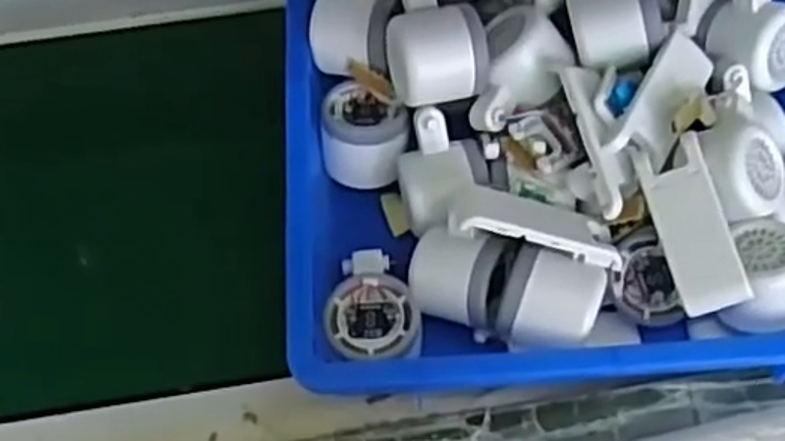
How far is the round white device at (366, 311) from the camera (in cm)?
57.5
